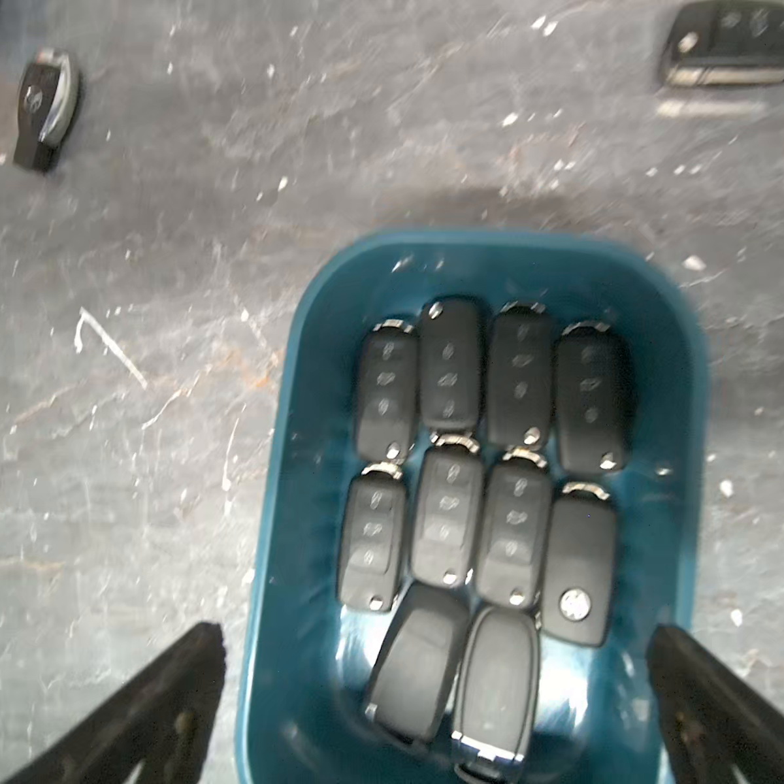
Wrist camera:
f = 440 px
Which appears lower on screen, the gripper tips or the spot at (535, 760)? The spot at (535, 760) is lower in the shot.
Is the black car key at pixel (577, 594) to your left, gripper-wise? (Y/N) N.
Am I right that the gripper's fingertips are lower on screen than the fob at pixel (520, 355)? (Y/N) Y.
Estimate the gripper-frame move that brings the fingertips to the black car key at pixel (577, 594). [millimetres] Shift 62 millimetres to the right, 82 millimetres down and 82 millimetres forward.
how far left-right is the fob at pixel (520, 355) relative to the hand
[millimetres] Approximately 37 millimetres to the right.
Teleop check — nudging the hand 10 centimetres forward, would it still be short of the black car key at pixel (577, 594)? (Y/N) N.
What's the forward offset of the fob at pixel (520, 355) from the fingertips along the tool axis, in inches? The fob at pixel (520, 355): 5.5 inches.
